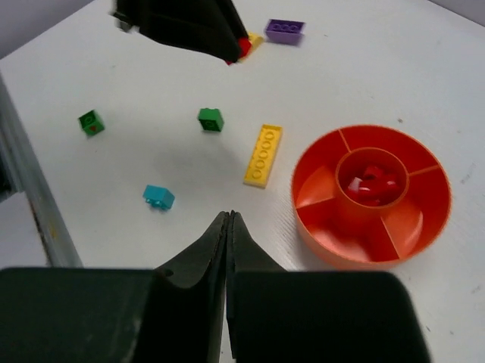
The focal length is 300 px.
Query: Quick one: is the purple brick at [285, 32] under 2 cm wide?
Result: no
Query: Am I right that the small green brick at [211, 120] is wider than 2 cm?
Result: yes
Query: how far away is the purple brick at [285, 32] from the small green brick at [211, 120]
Result: about 21.4 cm
